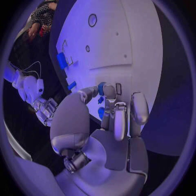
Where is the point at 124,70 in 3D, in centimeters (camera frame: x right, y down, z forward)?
(4.6, -4.1, 9.1)

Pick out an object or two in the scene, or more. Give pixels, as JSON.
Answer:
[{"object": "small peg", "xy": [101, 87]}]

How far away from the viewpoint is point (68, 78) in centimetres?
25.9

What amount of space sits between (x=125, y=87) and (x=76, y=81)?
0.637 ft

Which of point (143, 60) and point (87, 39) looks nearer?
point (143, 60)

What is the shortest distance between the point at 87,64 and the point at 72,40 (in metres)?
0.081

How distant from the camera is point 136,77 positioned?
0.273ft

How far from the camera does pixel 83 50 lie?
0.117m

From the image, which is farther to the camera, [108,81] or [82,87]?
[82,87]

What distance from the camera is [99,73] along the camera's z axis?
0.426 ft

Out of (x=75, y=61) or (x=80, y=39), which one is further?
(x=75, y=61)

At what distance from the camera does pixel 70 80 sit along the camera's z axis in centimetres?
24.9

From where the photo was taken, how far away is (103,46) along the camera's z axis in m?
0.085

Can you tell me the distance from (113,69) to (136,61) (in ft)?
0.150

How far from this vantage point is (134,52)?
6.6 centimetres

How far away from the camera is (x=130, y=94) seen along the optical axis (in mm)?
105

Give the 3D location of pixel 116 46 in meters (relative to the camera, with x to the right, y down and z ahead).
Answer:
(0.028, -0.070, 0.074)

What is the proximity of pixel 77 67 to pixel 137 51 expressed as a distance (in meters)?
0.174
